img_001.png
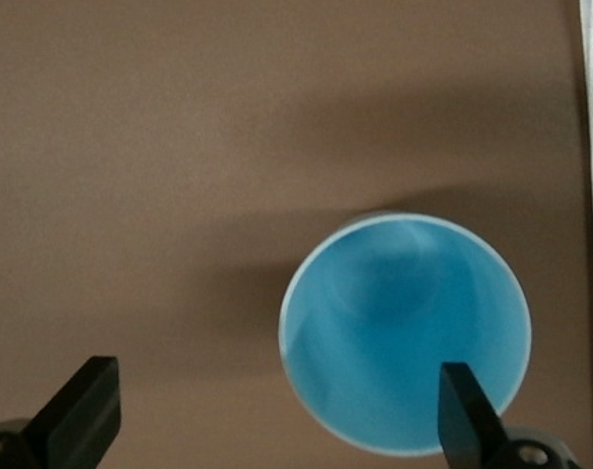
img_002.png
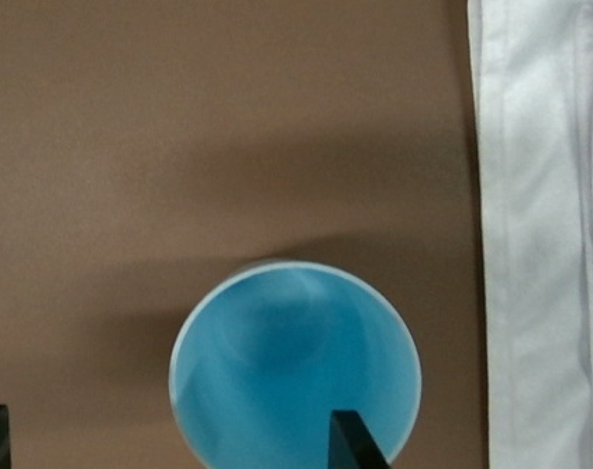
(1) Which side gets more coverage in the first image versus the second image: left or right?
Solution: left
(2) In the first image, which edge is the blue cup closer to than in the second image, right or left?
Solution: right
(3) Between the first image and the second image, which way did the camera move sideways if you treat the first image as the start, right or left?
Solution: right
